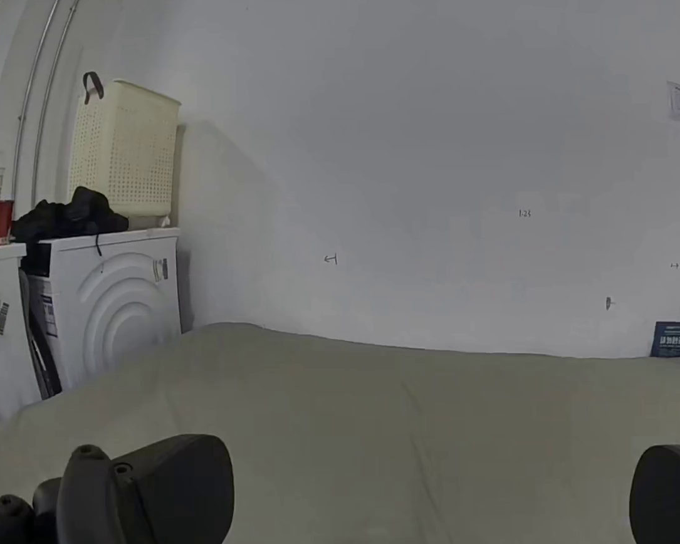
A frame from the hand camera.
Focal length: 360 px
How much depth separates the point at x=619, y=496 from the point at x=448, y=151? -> Looks like 727 millimeters.
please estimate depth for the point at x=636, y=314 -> Roughly 923 millimeters from the viewpoint.
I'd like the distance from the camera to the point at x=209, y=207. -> Somewhere near 1373 millimeters.
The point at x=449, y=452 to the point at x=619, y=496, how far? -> approx 298 millimeters
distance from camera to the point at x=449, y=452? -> 542 millimeters or so.
